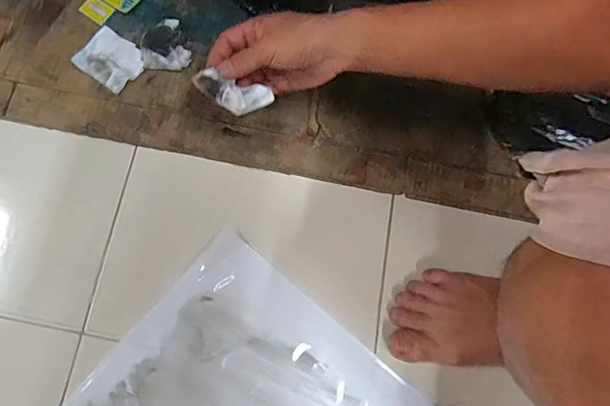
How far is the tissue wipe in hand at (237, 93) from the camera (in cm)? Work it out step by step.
Edge pixels: (194, 76), (271, 104)
Physical size ≈ 8.1 cm
Size in pixels = √((271 - 194)² + (104 - 76)²) = 82 px
Focal length ≈ 470 px
Distance from the camera = focal length × physical size / size in pixels = 470 × 8.1 / 82 = 46.4 cm
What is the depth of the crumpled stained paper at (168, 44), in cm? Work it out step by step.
Edge pixels: (166, 17), (166, 70)
Physical size ≈ 6.2 cm
Size in pixels = 70 - 17 = 53 px
Distance from the camera = focal length × physical size / size in pixels = 470 × 6.2 / 53 = 55.0 cm
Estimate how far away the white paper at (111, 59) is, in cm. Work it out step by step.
Edge pixels: (93, 35), (137, 77)
Physical size ≈ 7.1 cm
Size in pixels = √((137 - 93)² + (77 - 35)²) = 61 px
Distance from the camera = focal length × physical size / size in pixels = 470 × 7.1 / 61 = 54.7 cm
